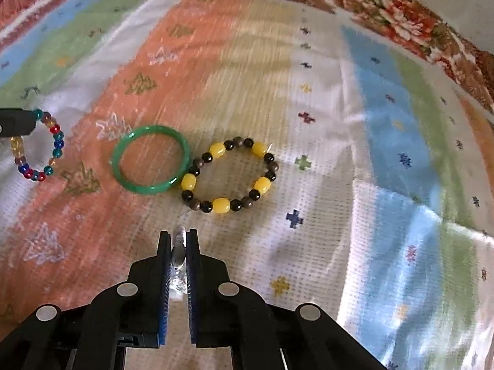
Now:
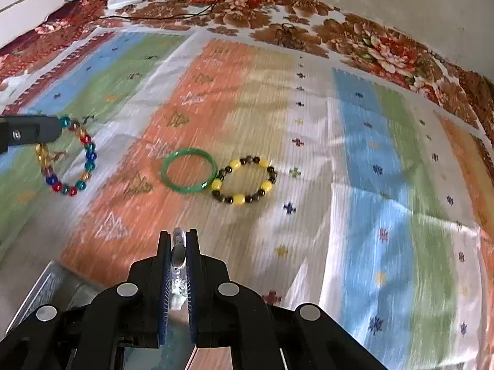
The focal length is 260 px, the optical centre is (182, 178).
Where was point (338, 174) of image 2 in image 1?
[361, 167]
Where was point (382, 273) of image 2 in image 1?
[405, 306]
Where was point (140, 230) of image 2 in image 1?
[80, 250]
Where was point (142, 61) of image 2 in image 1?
[107, 14]
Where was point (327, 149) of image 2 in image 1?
[345, 128]
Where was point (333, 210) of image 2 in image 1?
[354, 221]
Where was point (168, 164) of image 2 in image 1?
[123, 149]
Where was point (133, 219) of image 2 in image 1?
[72, 234]
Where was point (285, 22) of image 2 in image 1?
out of view
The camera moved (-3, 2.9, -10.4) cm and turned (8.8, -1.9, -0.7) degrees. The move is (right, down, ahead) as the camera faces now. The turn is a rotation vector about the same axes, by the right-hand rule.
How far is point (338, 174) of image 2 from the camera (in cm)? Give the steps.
Same point in image 1: (361, 167)
Lens distortion: too large to triangulate
Estimated depth ~ 31.4 cm
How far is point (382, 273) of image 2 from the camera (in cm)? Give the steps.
Same point in image 1: (405, 306)
Lens distortion: too large to triangulate
Estimated depth ~ 22.6 cm
